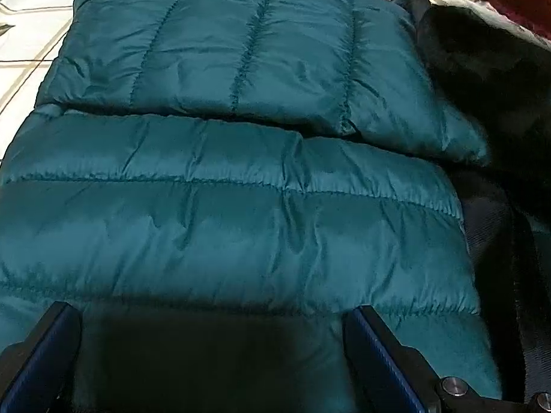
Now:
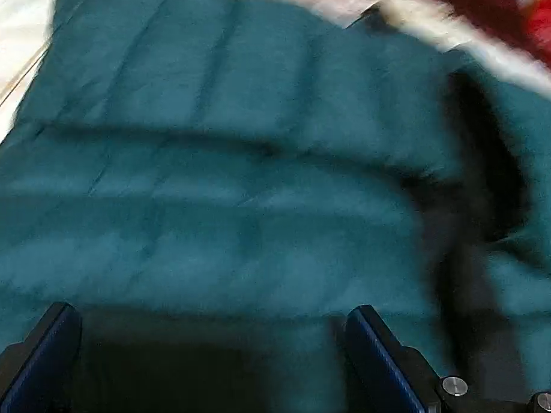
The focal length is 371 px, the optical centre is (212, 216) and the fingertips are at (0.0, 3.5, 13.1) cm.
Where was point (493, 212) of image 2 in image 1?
[537, 202]
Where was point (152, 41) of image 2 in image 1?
[183, 16]
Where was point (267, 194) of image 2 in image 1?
[305, 179]
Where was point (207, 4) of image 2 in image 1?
out of view
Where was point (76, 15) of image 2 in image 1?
out of view
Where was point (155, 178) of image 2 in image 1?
[189, 161]
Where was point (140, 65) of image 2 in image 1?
[171, 41]
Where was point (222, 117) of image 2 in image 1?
[259, 97]
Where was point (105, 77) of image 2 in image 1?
[134, 54]
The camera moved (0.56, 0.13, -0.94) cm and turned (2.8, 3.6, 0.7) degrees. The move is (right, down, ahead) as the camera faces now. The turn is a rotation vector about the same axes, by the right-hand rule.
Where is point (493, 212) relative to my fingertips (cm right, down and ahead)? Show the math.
Match in image 1: (537, 202)
Lens distortion: too large to triangulate
Estimated depth ≈ 15.3 cm
Right of the camera ≈ 14.7 cm
Down from the camera ≈ -0.2 cm
Offset = (right, down, depth) - fingertips = (14.7, -0.2, 15.3) - (0.0, 3.5, 13.1) = (14.7, -3.7, 2.2) cm
Between the fingers? no
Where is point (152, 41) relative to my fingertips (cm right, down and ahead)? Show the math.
Match in image 1: (183, 16)
Lens distortion: too large to triangulate
Estimated depth ≈ 18.4 cm
Right of the camera ≈ -3.3 cm
Down from the camera ≈ -9.5 cm
Offset = (right, down, depth) - fingertips = (-3.3, -9.5, 18.4) - (0.0, 3.5, 13.1) = (-3.3, -13.0, 5.3) cm
Between the fingers? no
